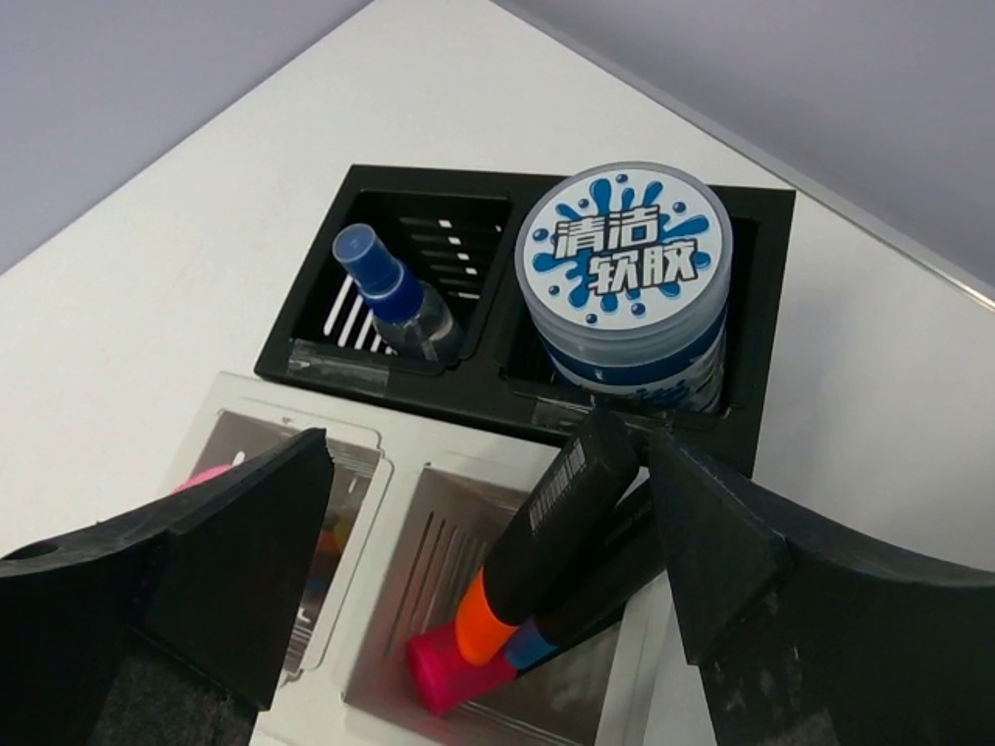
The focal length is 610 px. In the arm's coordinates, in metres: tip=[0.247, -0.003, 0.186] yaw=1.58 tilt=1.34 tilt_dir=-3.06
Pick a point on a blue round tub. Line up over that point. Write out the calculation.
Blue round tub: at (624, 280)
Where the gripper would land: (529, 487)
Offset right in the picture ≈ 0.035 m
Offset up in the picture ≈ 0.051 m
Picture right, in the arm's axes = (cos(yaw), sin(yaw)) = (cos(1.58), sin(1.58)) = (-0.009, 1.000)
Picture up, in the arm's axes = (-sin(yaw), cos(yaw)) = (-1.000, -0.009)
Move = offset right · picture right + offset up · picture up = 0.035 · (-0.009, 1.000) + 0.051 · (-1.000, -0.009) = (-0.051, 0.035) m
Goal = tip + move = (0.247, -0.003) + (-0.051, 0.035) = (0.196, 0.032) m
Distance to move = √((-0.051)² + 0.035²) = 0.062 m
Lined up before moving (within 0.02 m)? 0.062 ≥ 0.02, so no
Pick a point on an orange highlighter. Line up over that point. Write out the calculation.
Orange highlighter: at (549, 536)
Where the gripper would land: (529, 487)
Offset right in the picture ≈ 0.008 m
Offset up in the picture ≈ -0.017 m
Picture right, in the arm's axes = (cos(yaw), sin(yaw)) = (cos(1.58), sin(1.58)) = (-0.009, 1.000)
Picture up, in the arm's axes = (-sin(yaw), cos(yaw)) = (-1.000, -0.009)
Move = offset right · picture right + offset up · picture up = 0.008 · (-0.009, 1.000) + (-0.017) · (-1.000, -0.009) = (0.017, 0.008) m
Goal = tip + move = (0.247, -0.003) + (0.017, 0.008) = (0.264, 0.005) m
Distance to move = √(0.017² + 0.008²) = 0.019 m
Lined up before moving (within 0.02 m)? 0.019 < 0.02, so yes
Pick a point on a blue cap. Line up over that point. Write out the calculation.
Blue cap: at (387, 292)
Where the gripper would land: (529, 487)
Offset right in the picture ≈ -0.057 m
Offset up in the picture ≈ 0.082 m
Picture right, in the arm's axes = (cos(yaw), sin(yaw)) = (cos(1.58), sin(1.58)) = (-0.009, 1.000)
Picture up, in the arm's axes = (-sin(yaw), cos(yaw)) = (-1.000, -0.009)
Move = offset right · picture right + offset up · picture up = -0.057 · (-0.009, 1.000) + 0.082 · (-1.000, -0.009) = (-0.081, -0.058) m
Goal = tip + move = (0.247, -0.003) + (-0.081, -0.058) = (0.166, -0.061) m
Distance to move = √((-0.081)² + (-0.058)²) = 0.100 m
Lined up before moving (within 0.02 m)? 0.100 ≥ 0.02, so no
